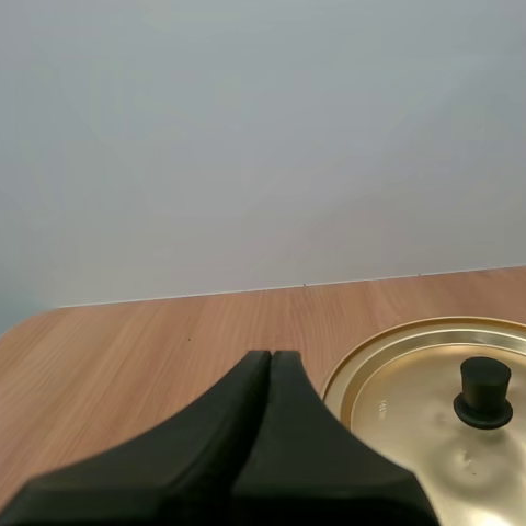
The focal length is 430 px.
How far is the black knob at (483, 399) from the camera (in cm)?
19.7
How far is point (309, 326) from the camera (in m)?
0.432
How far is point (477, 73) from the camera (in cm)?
41.0
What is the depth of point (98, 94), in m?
0.405
